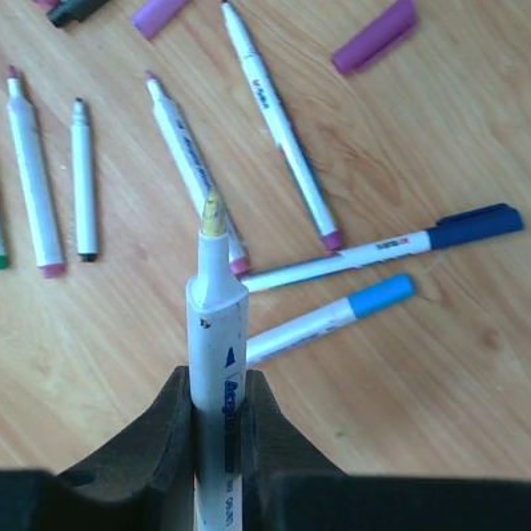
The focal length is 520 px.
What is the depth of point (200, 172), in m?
0.259
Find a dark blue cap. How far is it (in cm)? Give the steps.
Position in the image: (498, 218)
Edge pixels: (428, 236), (519, 214)
Size in the image = sqrt((519 - 428)^2 + (236 - 214)^2) = 94 px
Real size: about 4.1 cm
Depth = focal length * real size / size in the image = 520 * 4.1 / 94 = 22.7 cm
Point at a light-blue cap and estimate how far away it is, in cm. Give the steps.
Position in the image: (389, 292)
Edge pixels: (352, 308), (412, 282)
Size in the image = sqrt((412 - 352)^2 + (308 - 282)^2) = 65 px
Real size: about 3.1 cm
Depth = focal length * real size / size in the image = 520 * 3.1 / 65 = 24.8 cm
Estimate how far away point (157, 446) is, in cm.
8.9
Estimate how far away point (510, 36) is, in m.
0.234
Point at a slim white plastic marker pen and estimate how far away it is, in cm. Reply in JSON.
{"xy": [217, 298], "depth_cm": 9.8}
